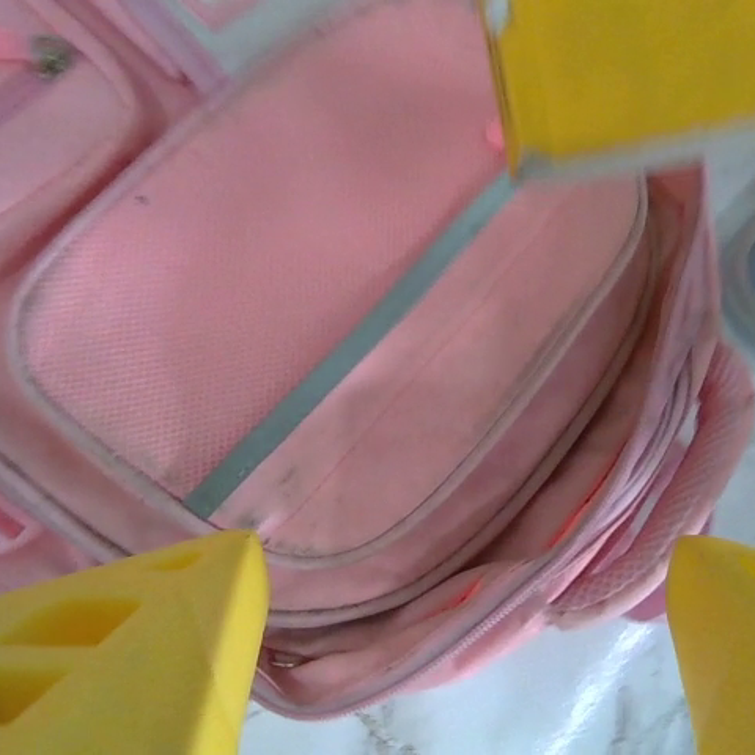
sideways offset of the book @ (x=716, y=65) from fingertips - Right: 0.047 meters
Tool tip up/down in camera frame to the book @ (x=716, y=65) - Up
the book @ (x=716, y=65) forward offset from the gripper tips along the approach axis - 0.065 meters
